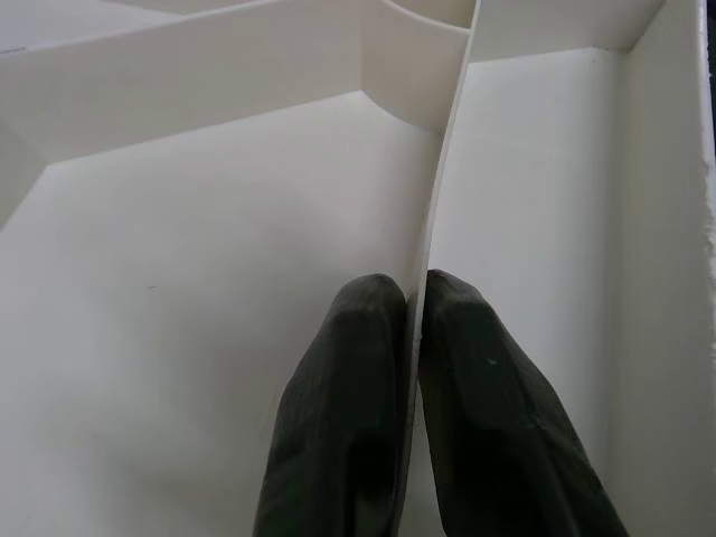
The distance from the camera to the surface at (52, 195) exceeds that to the surface at (354, 330) by 8.7 cm.
Judging by eye, the surface at (468, 312) is 7.2 cm from the camera.
The Euclidean distance from the surface at (468, 312) to the surface at (392, 336) measures 1.3 cm.
